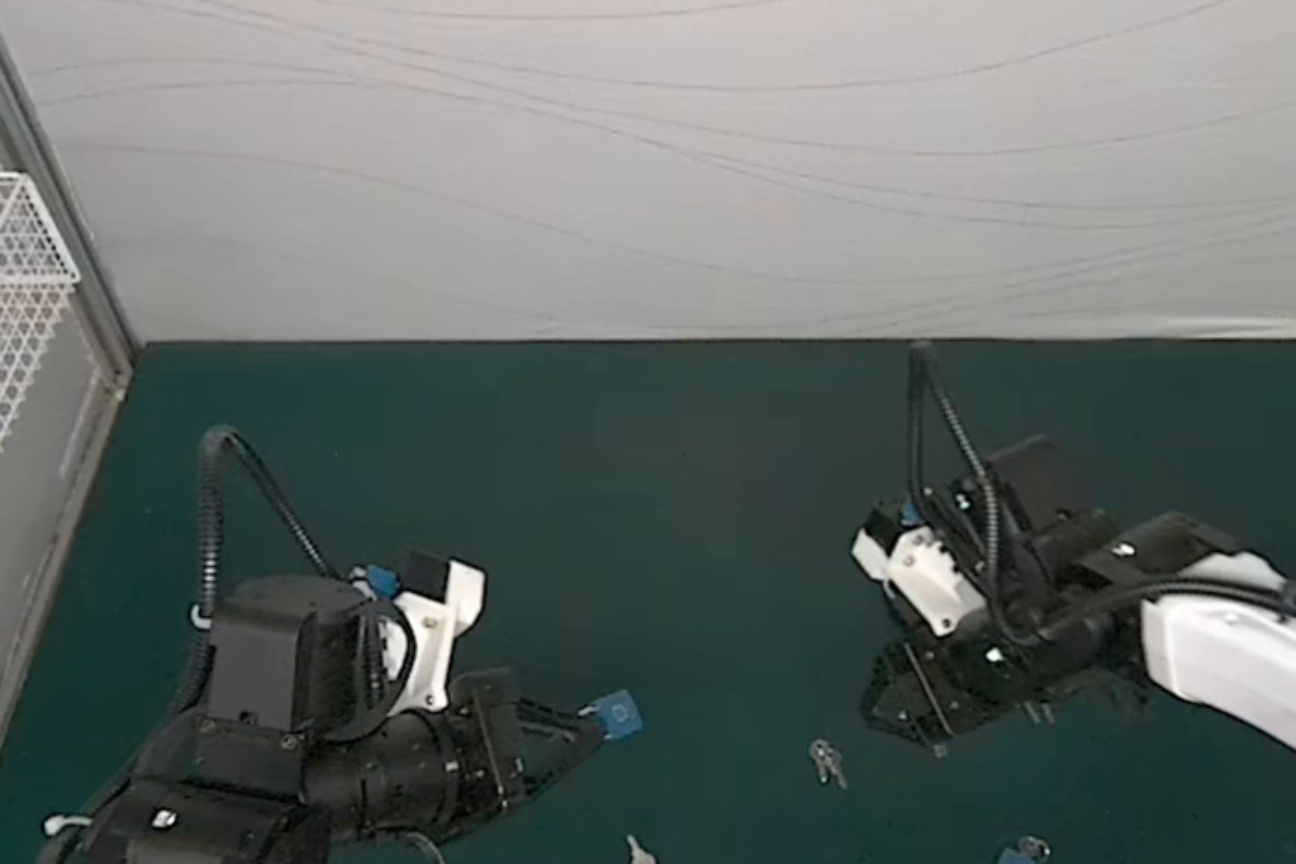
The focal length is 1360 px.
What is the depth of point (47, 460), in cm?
119.6
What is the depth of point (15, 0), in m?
1.000
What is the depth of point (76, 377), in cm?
122.7
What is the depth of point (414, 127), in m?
1.084
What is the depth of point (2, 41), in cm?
102.1
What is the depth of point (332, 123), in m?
1.076
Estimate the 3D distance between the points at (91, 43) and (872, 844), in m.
0.823
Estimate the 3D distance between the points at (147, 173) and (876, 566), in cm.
70.6
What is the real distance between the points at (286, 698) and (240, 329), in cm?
74.9
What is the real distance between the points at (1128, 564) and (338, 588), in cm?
38.1
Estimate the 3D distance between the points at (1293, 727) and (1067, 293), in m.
0.692
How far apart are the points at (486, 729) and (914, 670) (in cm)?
26.9
